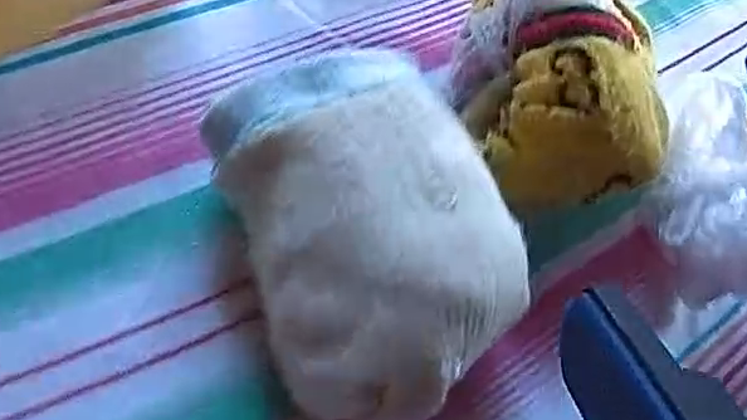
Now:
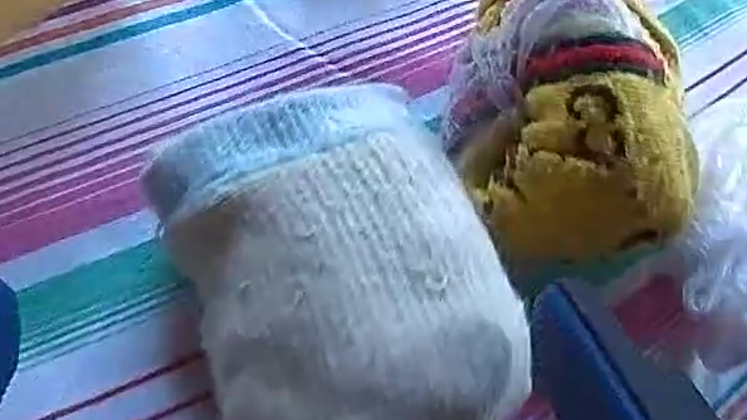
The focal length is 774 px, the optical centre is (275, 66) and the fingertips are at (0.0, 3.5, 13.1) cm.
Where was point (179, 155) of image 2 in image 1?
[232, 102]
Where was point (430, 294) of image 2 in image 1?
[444, 208]
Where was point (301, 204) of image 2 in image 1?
[335, 136]
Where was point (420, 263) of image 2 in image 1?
[434, 182]
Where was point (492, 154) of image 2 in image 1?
[489, 111]
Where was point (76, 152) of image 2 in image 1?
[138, 114]
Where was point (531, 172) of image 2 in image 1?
[522, 123]
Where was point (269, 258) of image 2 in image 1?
[310, 180]
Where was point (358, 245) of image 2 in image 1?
[383, 167]
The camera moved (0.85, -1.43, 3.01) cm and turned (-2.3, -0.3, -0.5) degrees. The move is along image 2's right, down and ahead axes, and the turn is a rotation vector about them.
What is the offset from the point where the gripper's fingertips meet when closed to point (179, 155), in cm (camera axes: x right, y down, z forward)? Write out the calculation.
Match in image 1: (232, 102)
Lens distortion: small
With the camera's turn undone = (232, 102) rotated by (2.3, 0.3, 0.5) degrees = (236, 71)
Shift in y = 71 - 155 = -84 px
Pixels from centre = 71 - 66 = 5 px
Depth = (focal length · move down - pixels from centre · move ahead) / shift = (774 · (-1.43) - 5 · 3.01) / (-84) = (-1106.82 - 15.05) / (-84) = -1121.87 / (-84) = 13.4 cm
Right of the camera = (x - centre x) · depth / focal length = (179 - 275) · 13.4 / 774 = -1.7 cm
Down from the camera = (y - centre y) · depth / focal length = (155 - 66) · 13.4 / 774 = 1.5 cm
From the fingertips = (right, down, depth) - fingertips = (-1.7, 1.5, 13.4) - (0.0, 3.5, 13.1) = (-1.7, -2.0, 0.3) cm
Is that point where the fingertips would close? maybe
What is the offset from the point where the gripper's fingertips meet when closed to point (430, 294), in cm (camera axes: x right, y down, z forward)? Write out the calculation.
Match in image 1: (444, 208)
Lens distortion: small
With the camera's turn undone = (444, 208) rotated by (2.3, 0.3, 0.5) degrees = (446, 178)
Shift in y = 178 - 294 = -116 px
Pixels from centre = 178 - 66 = 112 px
Depth = (focal length · move down - pixels from centre · move ahead) / shift = (774 · (-1.43) - 112 · 3.01) / (-116) = (-1106.82 - 337.12) / (-116) = -1443.94 / (-116) = 12.4 cm
Right of the camera ≈ 2.6 cm
Down from the camera ≈ 3.9 cm
From the fingertips = (right, down, depth) - fingertips = (2.6, 3.9, 12.4) - (0.0, 3.5, 13.1) = (2.6, 0.4, -0.7) cm
Is that point where the fingertips would close? maybe
